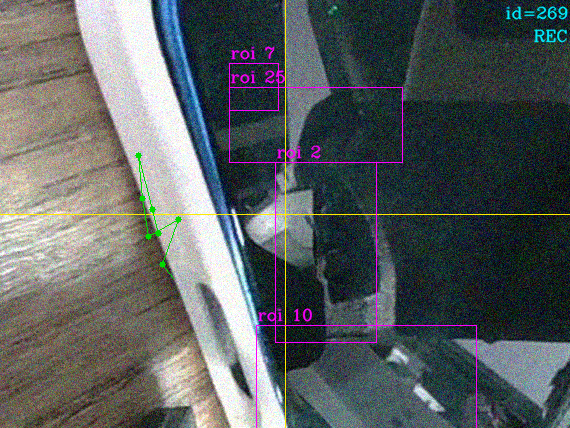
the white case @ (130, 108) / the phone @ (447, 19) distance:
4 centimetres
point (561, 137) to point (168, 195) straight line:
6 centimetres
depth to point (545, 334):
12 centimetres
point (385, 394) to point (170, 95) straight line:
6 centimetres
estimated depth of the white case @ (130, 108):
7 centimetres
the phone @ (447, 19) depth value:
9 centimetres
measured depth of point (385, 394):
11 centimetres
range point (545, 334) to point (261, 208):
6 centimetres
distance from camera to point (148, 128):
7 centimetres
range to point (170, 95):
7 centimetres
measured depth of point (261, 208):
8 centimetres
